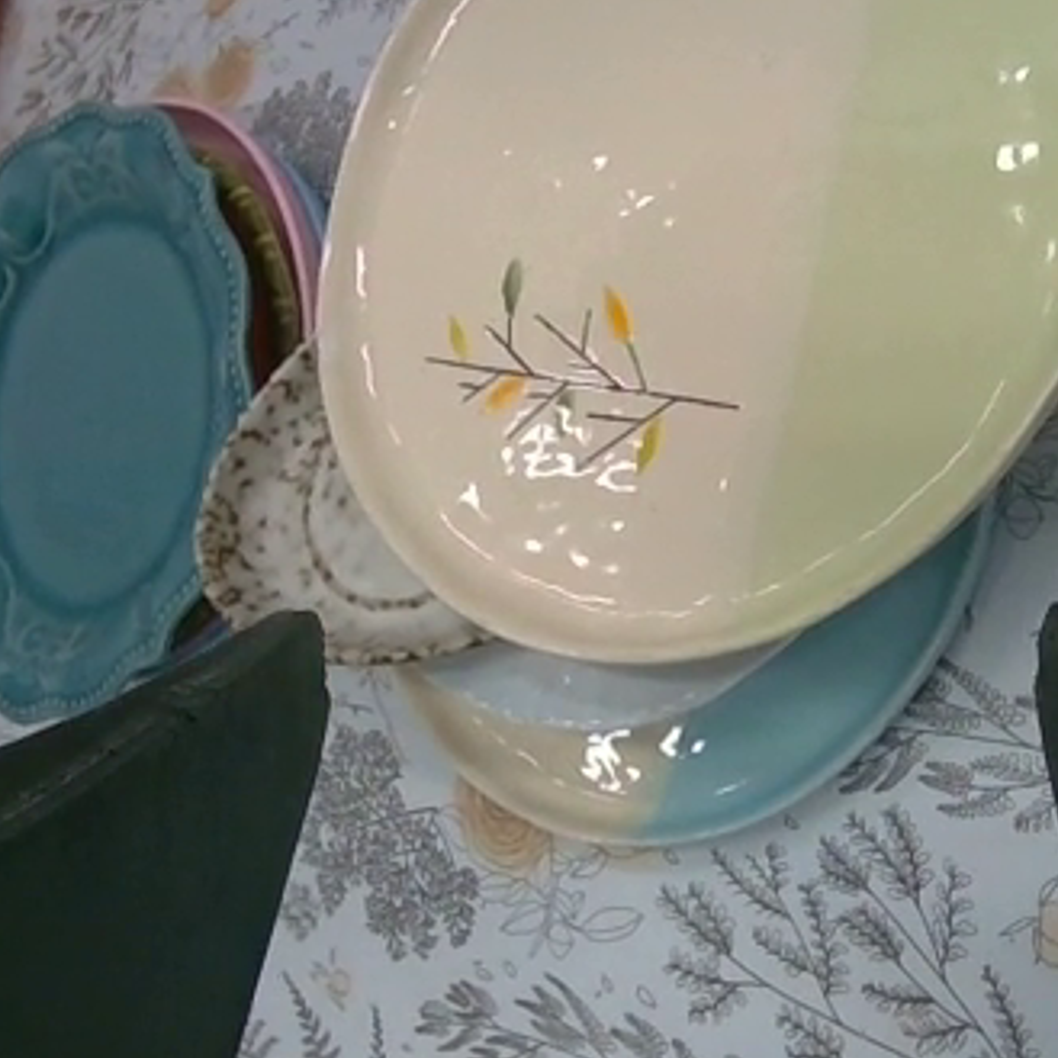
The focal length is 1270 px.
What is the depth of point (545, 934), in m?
0.35
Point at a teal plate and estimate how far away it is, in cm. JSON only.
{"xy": [82, 364], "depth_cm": 43.4}
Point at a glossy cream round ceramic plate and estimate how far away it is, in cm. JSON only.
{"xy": [738, 168], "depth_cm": 27.7}
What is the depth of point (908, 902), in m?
0.29
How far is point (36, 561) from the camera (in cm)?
43.6
